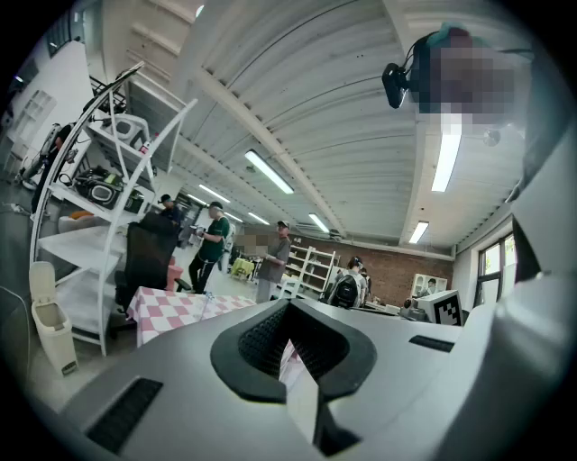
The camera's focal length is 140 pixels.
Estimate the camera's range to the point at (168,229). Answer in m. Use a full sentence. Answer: In camera coordinates, the point at (168,229) has a depth of 1.14 meters.
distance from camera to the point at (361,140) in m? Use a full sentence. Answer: Measured from the camera, the point at (361,140) is 1.47 meters away.
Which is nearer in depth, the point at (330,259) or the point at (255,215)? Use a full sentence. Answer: Checking the point at (330,259) against the point at (255,215), the one with less depth is the point at (330,259).
